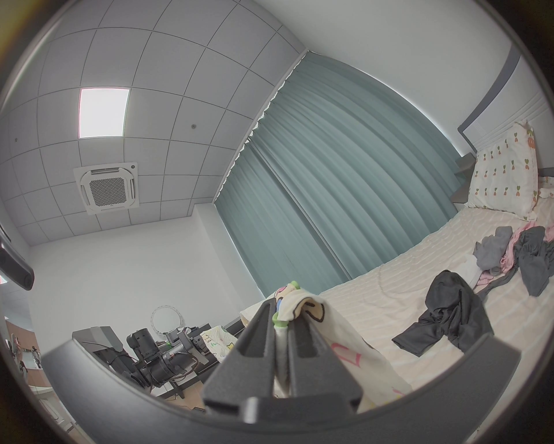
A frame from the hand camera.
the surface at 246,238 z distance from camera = 8.8ft
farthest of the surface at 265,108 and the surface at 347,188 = The surface at 265,108
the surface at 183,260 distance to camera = 8.2ft
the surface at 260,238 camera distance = 8.0ft
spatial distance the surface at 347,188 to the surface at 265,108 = 5.7ft
